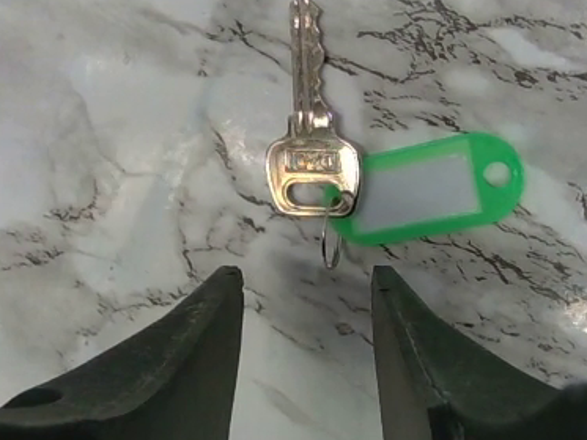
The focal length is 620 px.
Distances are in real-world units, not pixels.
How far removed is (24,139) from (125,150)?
1.27 inches

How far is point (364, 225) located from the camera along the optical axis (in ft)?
0.513

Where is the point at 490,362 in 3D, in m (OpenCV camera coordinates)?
(0.028, 0.020, 0.087)

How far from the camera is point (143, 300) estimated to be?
0.184 metres

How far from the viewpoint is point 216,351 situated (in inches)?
4.60

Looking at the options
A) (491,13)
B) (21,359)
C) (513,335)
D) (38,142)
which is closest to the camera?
(491,13)

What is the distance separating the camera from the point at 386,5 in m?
0.139

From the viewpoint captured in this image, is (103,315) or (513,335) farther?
(103,315)

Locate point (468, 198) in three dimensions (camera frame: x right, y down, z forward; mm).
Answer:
(42, -5, 146)

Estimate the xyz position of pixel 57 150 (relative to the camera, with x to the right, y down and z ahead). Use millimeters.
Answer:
(-66, -20, 177)

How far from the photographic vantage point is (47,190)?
182 millimetres

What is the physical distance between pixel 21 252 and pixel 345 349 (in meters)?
0.103

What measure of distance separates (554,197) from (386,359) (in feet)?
0.198

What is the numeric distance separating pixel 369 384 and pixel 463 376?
0.092 m

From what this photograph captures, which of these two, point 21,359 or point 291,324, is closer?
point 291,324

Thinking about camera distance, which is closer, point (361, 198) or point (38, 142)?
point (361, 198)

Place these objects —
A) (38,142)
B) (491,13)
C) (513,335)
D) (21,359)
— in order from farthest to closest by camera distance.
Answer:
(21,359)
(38,142)
(513,335)
(491,13)

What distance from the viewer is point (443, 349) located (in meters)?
0.092

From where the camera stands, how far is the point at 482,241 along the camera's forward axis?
0.488ft

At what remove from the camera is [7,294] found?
199 millimetres

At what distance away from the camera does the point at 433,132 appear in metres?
0.144

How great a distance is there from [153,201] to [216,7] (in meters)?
0.056

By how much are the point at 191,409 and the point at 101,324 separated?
104mm
